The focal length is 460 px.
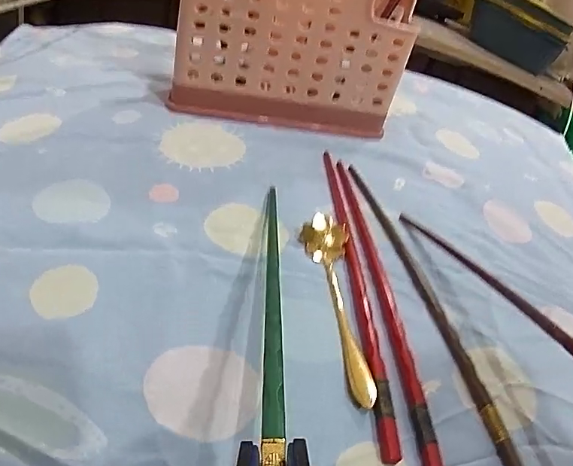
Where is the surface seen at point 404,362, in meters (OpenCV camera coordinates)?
(0.058, 0.061, 0.211)

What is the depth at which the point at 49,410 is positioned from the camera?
0.157 metres

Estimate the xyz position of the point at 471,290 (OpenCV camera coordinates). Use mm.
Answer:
(114, 31, 269)

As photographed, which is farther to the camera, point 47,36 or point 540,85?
point 540,85

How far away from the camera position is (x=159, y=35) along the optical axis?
1.641 ft

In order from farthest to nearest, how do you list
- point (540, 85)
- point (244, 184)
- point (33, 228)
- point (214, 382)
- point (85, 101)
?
point (540, 85) > point (85, 101) > point (244, 184) > point (33, 228) > point (214, 382)

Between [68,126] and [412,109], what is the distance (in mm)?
334

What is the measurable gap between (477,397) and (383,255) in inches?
4.00

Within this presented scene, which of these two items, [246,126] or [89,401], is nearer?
[89,401]

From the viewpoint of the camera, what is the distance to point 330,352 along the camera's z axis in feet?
0.692

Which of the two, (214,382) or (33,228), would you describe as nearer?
(214,382)

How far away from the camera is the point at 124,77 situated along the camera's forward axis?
1.312ft

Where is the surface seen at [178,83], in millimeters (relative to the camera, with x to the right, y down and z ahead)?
(-83, -122, 351)

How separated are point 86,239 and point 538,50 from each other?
2.879ft

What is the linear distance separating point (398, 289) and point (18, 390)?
0.658 feet

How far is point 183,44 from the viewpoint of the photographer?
33.0cm

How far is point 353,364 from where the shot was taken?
206mm

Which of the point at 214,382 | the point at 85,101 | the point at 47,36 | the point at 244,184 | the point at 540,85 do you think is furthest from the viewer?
the point at 540,85

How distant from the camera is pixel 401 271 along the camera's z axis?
0.267 meters

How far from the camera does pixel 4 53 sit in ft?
1.365

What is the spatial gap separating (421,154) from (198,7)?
0.219 meters

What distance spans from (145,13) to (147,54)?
0.977 feet

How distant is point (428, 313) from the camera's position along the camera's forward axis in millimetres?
246
